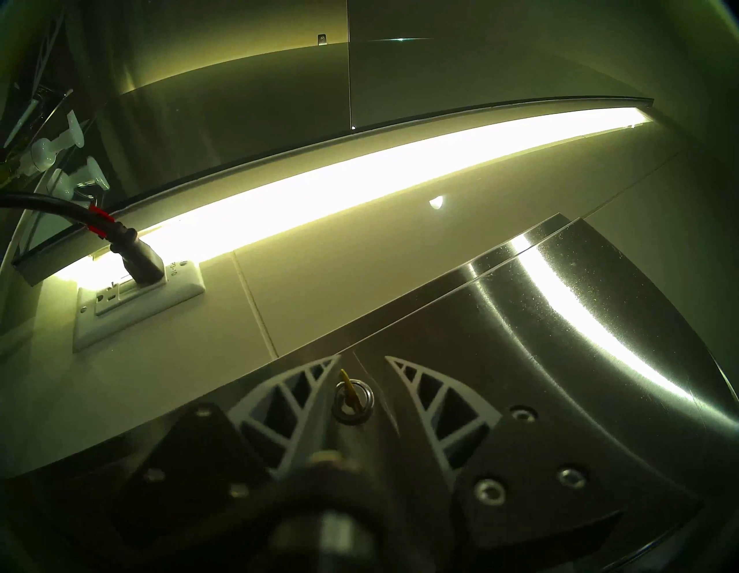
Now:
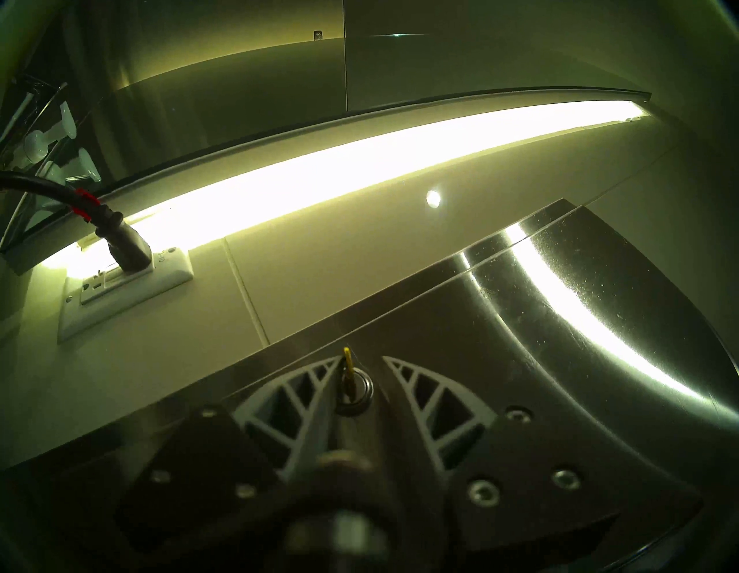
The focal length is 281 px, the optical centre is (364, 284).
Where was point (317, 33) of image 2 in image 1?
[321, 36]
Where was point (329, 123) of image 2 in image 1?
[334, 138]
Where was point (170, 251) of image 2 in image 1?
[182, 264]
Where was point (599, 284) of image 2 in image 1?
[596, 298]
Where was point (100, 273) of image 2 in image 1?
[113, 285]
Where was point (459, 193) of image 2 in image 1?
[461, 206]
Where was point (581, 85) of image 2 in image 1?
[584, 92]
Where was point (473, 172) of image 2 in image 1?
[476, 184]
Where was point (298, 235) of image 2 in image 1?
[305, 248]
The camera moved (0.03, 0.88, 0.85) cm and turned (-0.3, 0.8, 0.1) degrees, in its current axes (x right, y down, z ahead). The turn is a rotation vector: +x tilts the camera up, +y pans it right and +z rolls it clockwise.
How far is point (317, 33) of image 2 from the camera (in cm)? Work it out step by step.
In image 1: (321, 36)
Lens distortion: too large to triangulate
Estimated depth ~ 78.5 cm
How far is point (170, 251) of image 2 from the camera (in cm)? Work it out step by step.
In image 1: (182, 264)
Lens distortion: too large to triangulate
Estimated depth ~ 21.3 cm
